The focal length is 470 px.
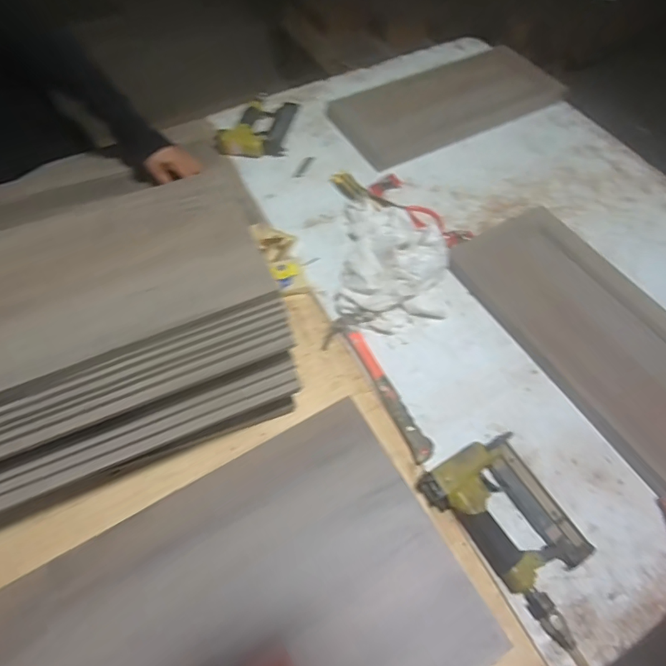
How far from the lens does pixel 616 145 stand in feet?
3.556

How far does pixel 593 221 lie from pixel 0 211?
3.972ft

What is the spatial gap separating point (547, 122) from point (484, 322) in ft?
2.159

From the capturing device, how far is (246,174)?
1.051m

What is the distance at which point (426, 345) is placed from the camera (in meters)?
0.780

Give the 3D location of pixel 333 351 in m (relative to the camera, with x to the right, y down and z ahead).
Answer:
(0.001, 0.030, 0.778)

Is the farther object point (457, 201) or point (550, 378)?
point (457, 201)

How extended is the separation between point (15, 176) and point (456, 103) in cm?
102.5

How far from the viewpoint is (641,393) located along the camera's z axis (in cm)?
69.7

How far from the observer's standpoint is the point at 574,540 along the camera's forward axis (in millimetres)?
602

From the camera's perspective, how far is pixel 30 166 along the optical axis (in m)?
1.094

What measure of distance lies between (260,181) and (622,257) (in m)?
0.784

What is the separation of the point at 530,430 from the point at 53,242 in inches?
27.77

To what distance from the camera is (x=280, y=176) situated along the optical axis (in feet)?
3.497

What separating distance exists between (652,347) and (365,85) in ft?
3.206

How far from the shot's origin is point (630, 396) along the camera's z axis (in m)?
0.693

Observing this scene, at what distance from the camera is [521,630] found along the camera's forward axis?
0.574 m

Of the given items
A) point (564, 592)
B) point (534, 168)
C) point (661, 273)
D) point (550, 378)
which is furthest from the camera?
point (534, 168)

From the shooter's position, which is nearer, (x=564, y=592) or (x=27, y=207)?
(x=564, y=592)

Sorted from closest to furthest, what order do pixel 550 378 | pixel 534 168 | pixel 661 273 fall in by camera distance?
pixel 550 378
pixel 661 273
pixel 534 168

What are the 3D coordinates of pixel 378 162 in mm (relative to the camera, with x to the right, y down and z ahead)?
(108, -407, 1109)

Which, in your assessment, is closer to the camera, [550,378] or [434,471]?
[434,471]

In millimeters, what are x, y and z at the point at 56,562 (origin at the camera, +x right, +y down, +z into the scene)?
(-362, 300, 644)
